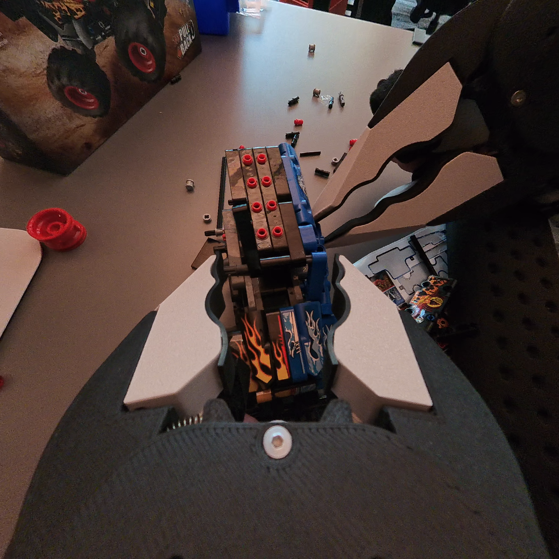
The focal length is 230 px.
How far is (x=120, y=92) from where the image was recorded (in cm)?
24.4

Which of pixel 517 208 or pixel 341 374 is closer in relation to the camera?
pixel 341 374

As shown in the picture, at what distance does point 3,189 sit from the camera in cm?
21.9

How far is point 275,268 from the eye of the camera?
0.12 meters

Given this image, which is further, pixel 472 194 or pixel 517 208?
pixel 517 208

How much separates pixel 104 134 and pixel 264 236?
251 millimetres

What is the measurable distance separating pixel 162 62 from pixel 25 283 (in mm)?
282

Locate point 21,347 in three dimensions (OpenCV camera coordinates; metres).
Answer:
(-0.187, 0.049, 0.169)

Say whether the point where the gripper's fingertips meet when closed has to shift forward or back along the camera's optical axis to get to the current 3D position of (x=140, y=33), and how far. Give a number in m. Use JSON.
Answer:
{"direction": "forward", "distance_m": 0.089}

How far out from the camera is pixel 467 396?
6.1 cm

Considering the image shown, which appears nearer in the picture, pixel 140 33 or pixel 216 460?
pixel 216 460

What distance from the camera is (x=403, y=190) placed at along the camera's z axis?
16.8 cm

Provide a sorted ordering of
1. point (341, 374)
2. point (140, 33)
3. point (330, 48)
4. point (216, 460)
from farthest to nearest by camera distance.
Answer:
point (330, 48) → point (140, 33) → point (341, 374) → point (216, 460)

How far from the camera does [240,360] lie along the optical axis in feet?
0.41

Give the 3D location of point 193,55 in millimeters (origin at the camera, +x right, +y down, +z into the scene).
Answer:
(-115, -300, 315)

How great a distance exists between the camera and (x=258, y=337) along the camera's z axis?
124 millimetres

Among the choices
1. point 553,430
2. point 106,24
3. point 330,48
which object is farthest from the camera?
point 330,48

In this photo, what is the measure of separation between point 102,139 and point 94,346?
216 millimetres

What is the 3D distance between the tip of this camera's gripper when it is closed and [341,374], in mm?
95

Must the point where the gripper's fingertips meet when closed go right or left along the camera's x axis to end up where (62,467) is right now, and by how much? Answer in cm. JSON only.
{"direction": "left", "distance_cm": 4.5}

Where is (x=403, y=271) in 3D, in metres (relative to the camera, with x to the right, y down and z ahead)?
(0.115, -0.008, 0.217)

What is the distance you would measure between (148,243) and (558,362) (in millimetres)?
339

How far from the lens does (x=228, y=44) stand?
33.9cm

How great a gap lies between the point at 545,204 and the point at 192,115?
38.1 centimetres

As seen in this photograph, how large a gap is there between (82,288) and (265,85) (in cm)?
32.2

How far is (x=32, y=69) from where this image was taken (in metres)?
0.18

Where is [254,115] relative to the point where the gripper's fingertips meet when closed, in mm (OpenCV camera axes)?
(-30, -184, 134)
